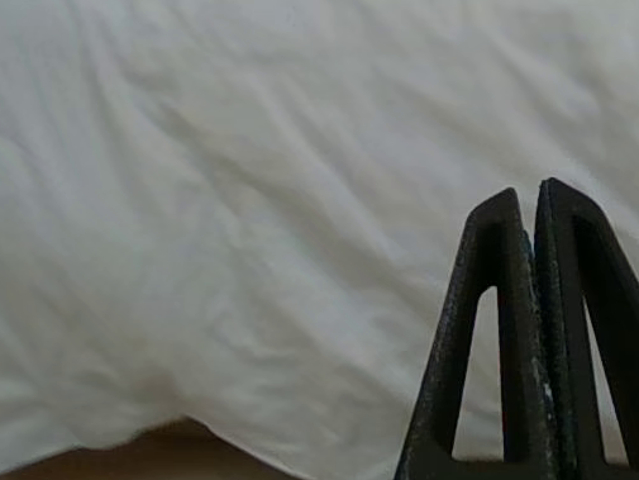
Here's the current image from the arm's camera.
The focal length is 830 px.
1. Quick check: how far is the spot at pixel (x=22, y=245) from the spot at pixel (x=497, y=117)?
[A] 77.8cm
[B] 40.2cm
[B]
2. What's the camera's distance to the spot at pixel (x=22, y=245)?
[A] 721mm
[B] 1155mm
[A]
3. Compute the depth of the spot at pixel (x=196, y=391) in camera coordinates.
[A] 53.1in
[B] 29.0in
[B]
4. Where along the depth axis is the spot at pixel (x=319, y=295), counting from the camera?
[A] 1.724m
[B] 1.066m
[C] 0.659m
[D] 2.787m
[C]
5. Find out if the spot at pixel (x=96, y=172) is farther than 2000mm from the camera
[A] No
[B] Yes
[A]
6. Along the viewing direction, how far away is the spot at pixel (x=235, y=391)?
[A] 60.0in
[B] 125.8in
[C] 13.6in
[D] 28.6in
[D]
